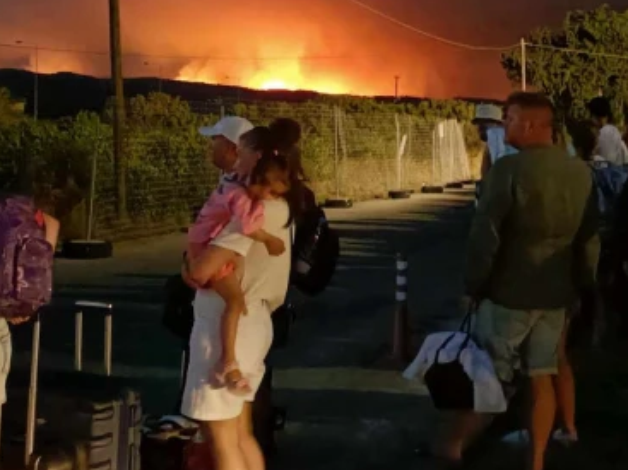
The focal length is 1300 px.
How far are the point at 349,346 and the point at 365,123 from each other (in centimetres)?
2571

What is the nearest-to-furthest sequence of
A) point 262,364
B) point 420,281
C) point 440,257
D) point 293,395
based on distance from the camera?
1. point 262,364
2. point 293,395
3. point 420,281
4. point 440,257

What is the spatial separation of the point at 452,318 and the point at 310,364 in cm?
296

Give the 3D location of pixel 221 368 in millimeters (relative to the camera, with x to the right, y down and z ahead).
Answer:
(-349, 505, 4904)

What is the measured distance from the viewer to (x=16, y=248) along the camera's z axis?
4.20 meters

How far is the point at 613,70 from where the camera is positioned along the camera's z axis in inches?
2565

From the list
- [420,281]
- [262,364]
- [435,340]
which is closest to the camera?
[262,364]

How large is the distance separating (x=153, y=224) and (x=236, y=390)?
59.5 feet

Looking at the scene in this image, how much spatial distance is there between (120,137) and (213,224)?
1709 cm

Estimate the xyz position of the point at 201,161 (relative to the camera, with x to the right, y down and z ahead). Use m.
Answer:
(-2.22, -1.45, 25.57)

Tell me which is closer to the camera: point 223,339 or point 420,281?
point 223,339

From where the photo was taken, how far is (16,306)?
420 centimetres

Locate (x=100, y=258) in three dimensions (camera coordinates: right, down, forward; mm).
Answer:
(-3070, 345, 18669)

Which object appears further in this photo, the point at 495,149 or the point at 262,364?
the point at 495,149

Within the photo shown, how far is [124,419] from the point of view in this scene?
5.10 meters

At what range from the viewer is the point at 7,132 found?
68.6 feet

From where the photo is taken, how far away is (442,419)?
807cm

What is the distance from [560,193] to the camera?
20.0 ft

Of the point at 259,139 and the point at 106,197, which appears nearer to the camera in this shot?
the point at 259,139

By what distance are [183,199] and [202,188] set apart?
860 mm

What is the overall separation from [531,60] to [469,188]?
24.4 m

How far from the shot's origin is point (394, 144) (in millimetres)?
38279

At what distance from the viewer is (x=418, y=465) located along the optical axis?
6750 mm
